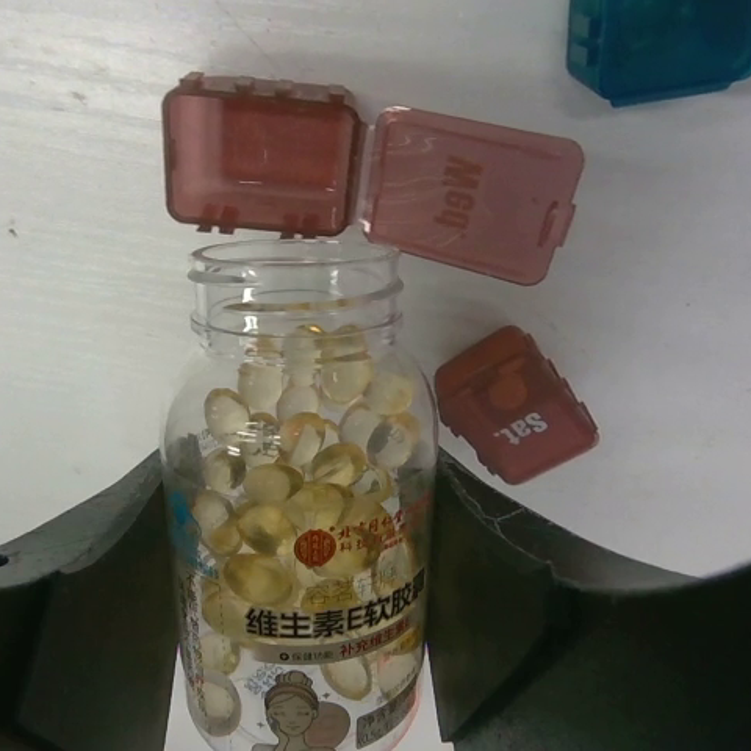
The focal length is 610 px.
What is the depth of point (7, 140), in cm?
14.1
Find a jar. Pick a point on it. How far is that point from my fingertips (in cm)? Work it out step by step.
Where the fingertips would meet: pixel (303, 446), depth: about 14.9 cm
Jar: pixel (299, 431), depth: about 9.0 cm
Ahead = object depth - fingertip depth = 9.0 - 14.9 = -5.9 cm
Right of the fingertips: about 0.0 cm
Down from the fingertips: about -0.9 cm
Total distance = sqrt(ahead^2 + right^2 + down^2) = sqrt((-5.9)^2 + 0.0^2 + (-0.9)^2) = 6.0 cm
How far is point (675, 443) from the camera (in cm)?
18.5
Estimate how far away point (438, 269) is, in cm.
15.5
